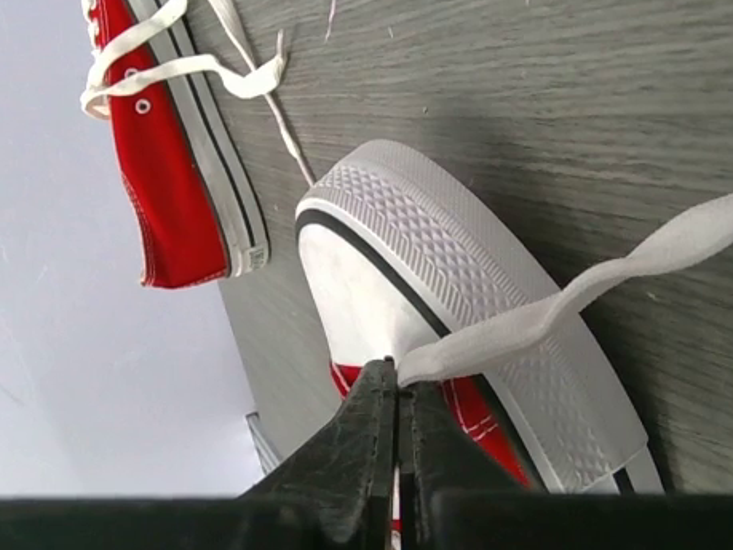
Question: Which one is closer to the lens, pixel (71,194) or the toe cap seen at (451,275), in this image? Answer in a sentence.
Answer: The toe cap seen at (451,275) is closest.

Question: How far into the scene is pixel (69,179), counting from the camera? (in inches) Answer in a sentence.
Answer: The camera is 25.9 in from pixel (69,179).

Question: So how far away from us is pixel (178,106) in this picture? (in inches) Tell me briefly.
Answer: Looks like 16.1 in.

Question: Let me know the depth of pixel (270,34). (in inches) Tell me briefly.
Answer: 11.5 in.

Question: what is distance of pixel (35,197) to the camera
(in inches) Tell me briefly.
Answer: About 25.6 in from the camera.

Question: In this picture, how far from the camera is pixel (104,143)? (in inches) Tell me briefly.
Answer: Maybe 26.1 in.

Question: Estimate the camera's range to pixel (703,333). (in inches) Answer in a sentence.
Answer: It's roughly 4.9 in from the lens.

Question: Using depth, how far is pixel (69,179) from the toe cap seen at (451,275)? (in inches) Tell me briefly.
Answer: Somewhere around 23.6 in.

